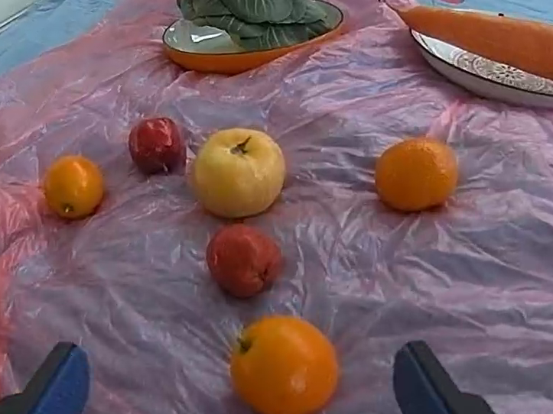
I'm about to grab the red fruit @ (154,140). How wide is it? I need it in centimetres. 3.5 centimetres
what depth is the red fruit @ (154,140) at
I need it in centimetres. 29.0 centimetres
